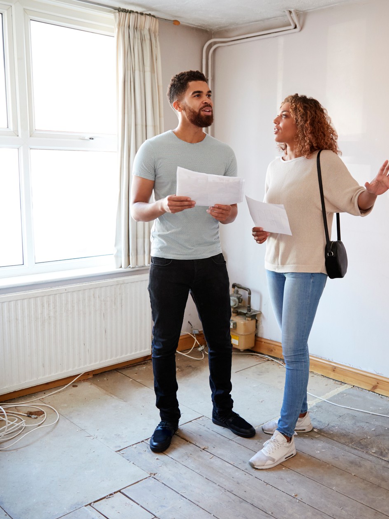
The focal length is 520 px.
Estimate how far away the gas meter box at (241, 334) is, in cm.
389.6
